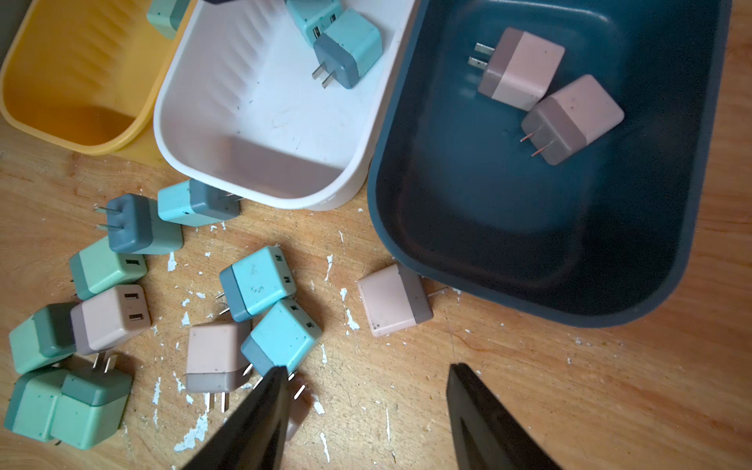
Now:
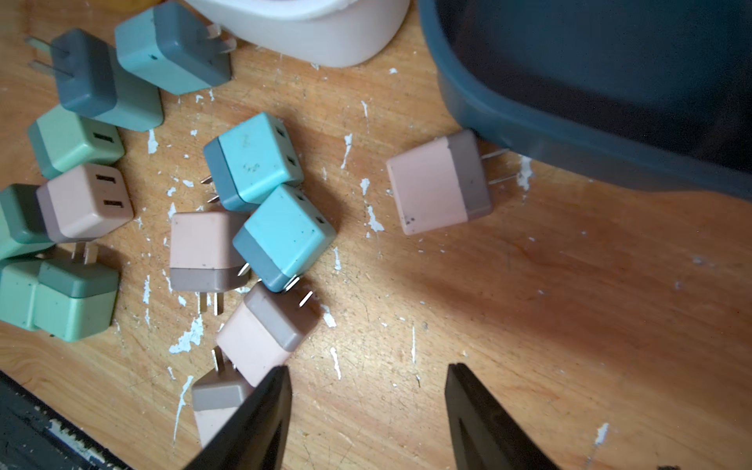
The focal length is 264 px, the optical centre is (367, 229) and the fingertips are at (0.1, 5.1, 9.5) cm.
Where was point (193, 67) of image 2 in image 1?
[213, 214]
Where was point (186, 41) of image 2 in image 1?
[211, 201]
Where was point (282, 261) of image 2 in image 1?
[280, 363]
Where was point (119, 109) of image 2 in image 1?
[152, 245]
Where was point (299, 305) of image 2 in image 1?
[294, 398]
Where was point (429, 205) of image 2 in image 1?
[389, 314]
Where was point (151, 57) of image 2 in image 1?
[185, 213]
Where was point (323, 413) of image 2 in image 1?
out of view
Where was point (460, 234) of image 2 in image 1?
[416, 329]
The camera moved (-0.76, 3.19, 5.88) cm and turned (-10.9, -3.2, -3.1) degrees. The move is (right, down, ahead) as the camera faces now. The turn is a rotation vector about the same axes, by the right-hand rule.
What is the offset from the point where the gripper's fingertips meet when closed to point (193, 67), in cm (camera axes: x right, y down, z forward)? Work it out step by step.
In image 1: (213, 214)
Lens distortion: small, but non-square pixels can throw off triangulation
Estimated depth ≈ 16.0 cm
Right of the camera ≈ -10.6 cm
Down from the camera ≈ -9.2 cm
From the fingertips = (right, down, depth) - fingertips = (-10.6, -9.2, 16.0) - (0.1, 5.1, 9.5) = (-10.7, -14.3, 6.5) cm
If I closed now, would that point be between the fingertips? no
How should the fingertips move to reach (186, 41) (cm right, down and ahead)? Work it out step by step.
In image 1: (211, 201)
Lens distortion: small, but non-square pixels can throw off triangulation
Estimated depth ≈ 14.9 cm
Right of the camera ≈ -10.3 cm
Down from the camera ≈ -9.9 cm
From the fingertips = (right, down, depth) - fingertips = (-10.3, -9.9, 14.9) - (0.1, 5.1, 9.5) = (-10.4, -15.0, 5.4) cm
If I closed now, would that point be between the fingertips? no
